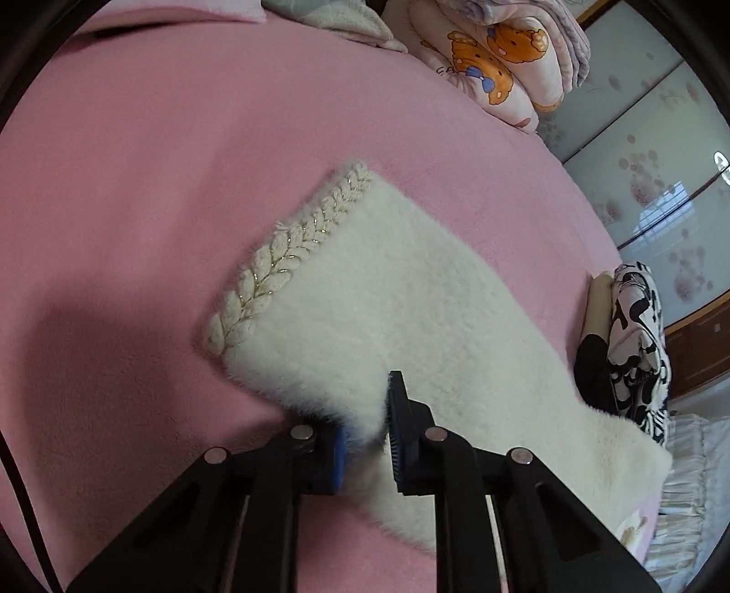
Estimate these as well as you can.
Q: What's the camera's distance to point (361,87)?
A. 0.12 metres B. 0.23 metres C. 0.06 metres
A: B
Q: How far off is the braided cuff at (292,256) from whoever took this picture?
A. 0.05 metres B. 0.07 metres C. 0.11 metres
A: C
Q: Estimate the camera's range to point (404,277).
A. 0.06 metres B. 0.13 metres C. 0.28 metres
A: B
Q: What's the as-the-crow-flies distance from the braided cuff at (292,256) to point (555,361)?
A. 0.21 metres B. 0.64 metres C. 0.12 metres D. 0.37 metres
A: A
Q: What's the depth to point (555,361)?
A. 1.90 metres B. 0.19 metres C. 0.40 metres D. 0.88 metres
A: B
